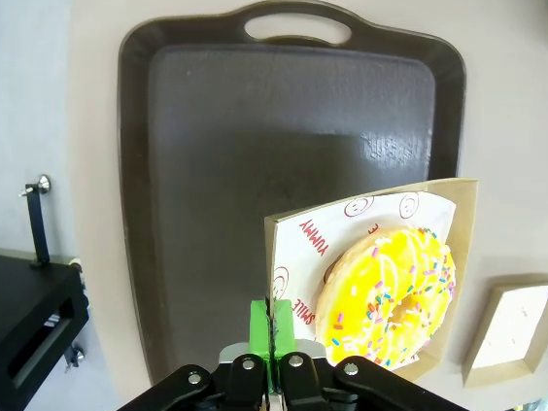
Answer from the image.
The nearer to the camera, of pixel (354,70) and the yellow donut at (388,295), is the yellow donut at (388,295).
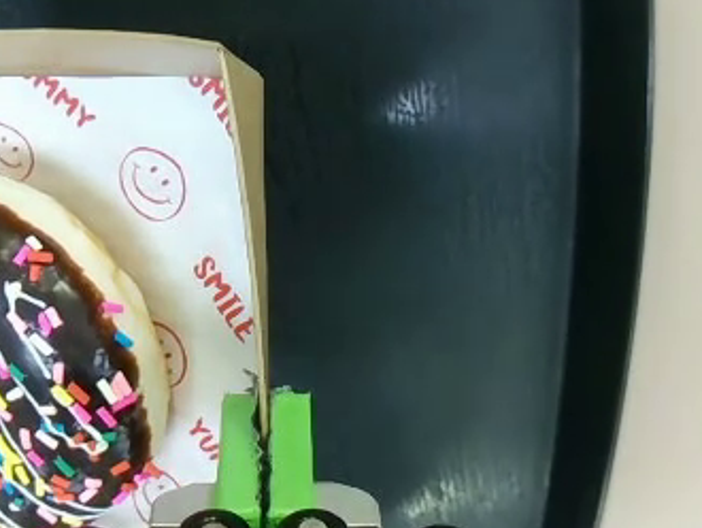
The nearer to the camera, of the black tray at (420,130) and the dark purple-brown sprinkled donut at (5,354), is the dark purple-brown sprinkled donut.
